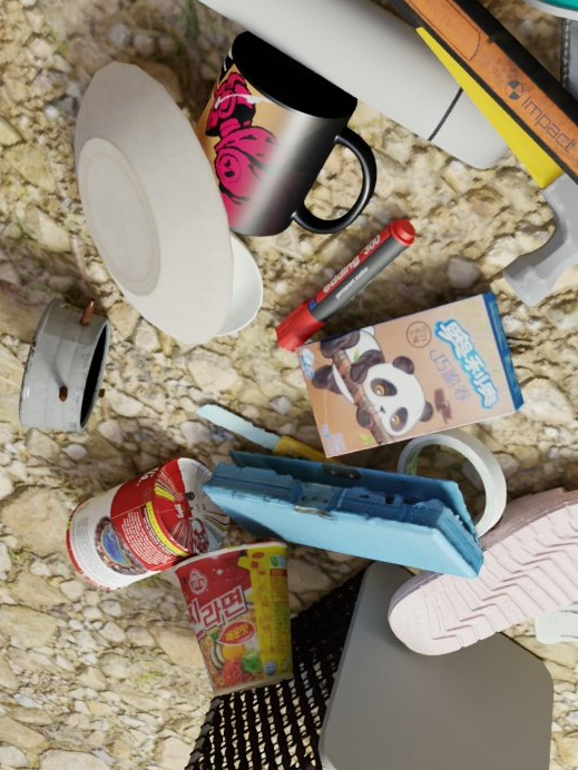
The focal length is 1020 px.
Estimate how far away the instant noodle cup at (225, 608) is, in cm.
86.6
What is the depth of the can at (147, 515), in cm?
89.7
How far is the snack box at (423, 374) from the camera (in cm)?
74.2
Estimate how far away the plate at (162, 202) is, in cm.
66.7
